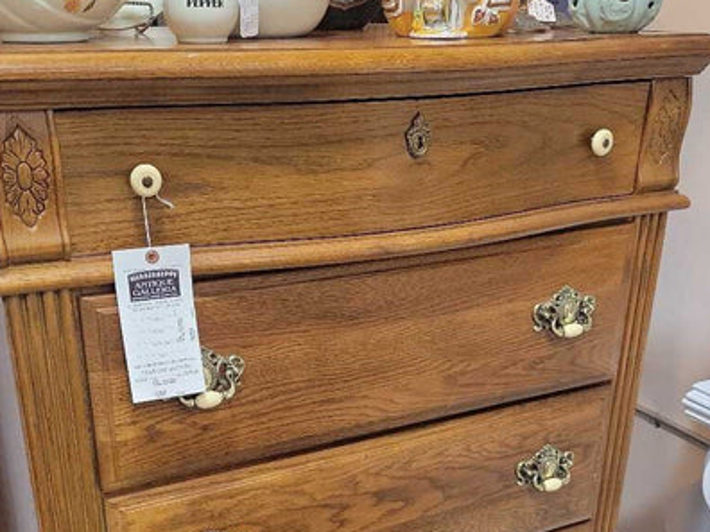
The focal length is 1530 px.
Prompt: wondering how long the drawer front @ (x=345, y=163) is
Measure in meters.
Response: around 0.61 m

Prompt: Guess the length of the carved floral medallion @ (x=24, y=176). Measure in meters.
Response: around 0.10 m

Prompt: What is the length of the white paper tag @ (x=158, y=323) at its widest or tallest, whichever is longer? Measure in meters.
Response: around 0.15 m

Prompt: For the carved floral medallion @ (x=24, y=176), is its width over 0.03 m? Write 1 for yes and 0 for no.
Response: 1

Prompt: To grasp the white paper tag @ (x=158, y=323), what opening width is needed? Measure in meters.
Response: around 0.08 m

